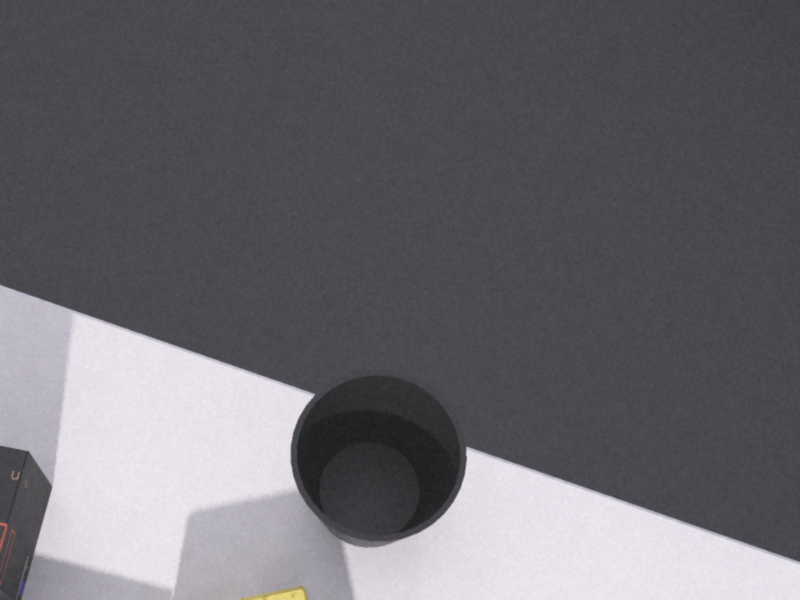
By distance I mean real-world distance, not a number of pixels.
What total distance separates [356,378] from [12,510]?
169 millimetres

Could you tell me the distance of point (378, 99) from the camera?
1597 mm

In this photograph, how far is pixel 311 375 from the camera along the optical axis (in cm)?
147.4

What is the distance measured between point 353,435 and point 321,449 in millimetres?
24

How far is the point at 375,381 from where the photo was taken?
67.1 cm

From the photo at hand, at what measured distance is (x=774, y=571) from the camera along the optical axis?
2.393 feet

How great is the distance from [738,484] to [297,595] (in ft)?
2.95

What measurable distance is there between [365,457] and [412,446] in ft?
0.10

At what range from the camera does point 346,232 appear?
1.54m

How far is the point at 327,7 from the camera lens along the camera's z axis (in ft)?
5.37

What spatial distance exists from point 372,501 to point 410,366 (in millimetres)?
766

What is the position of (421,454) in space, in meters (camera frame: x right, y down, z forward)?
(0.011, 0.079, 0.712)

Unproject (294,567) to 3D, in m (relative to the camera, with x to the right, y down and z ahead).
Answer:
(-0.054, 0.136, 0.711)

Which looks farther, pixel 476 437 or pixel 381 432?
pixel 476 437

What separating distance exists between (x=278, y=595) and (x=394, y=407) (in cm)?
10.7

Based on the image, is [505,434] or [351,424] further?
[505,434]

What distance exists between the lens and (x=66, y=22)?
5.252 feet

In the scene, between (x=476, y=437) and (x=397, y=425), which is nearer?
(x=397, y=425)

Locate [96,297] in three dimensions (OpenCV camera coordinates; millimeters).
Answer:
(-323, -3, 1486)

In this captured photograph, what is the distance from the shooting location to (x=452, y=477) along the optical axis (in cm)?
66.2

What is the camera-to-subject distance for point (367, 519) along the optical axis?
2.356 ft
